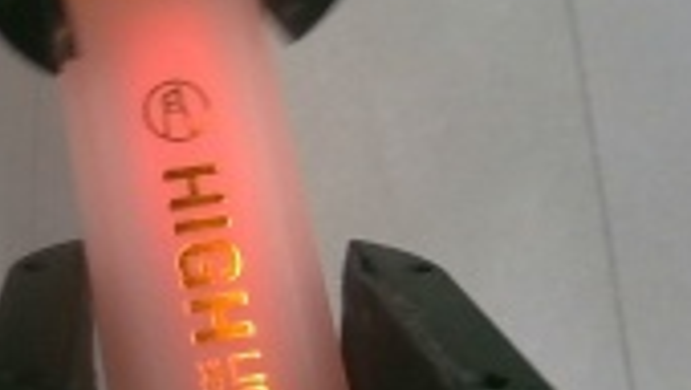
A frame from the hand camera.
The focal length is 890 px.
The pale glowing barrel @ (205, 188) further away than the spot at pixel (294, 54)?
no
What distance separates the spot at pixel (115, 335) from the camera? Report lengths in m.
0.079 m
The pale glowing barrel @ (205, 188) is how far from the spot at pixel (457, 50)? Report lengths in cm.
8.9 cm
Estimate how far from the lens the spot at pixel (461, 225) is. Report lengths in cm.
15.0 cm
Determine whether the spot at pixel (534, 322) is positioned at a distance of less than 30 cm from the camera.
yes
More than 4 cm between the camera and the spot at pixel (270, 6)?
yes
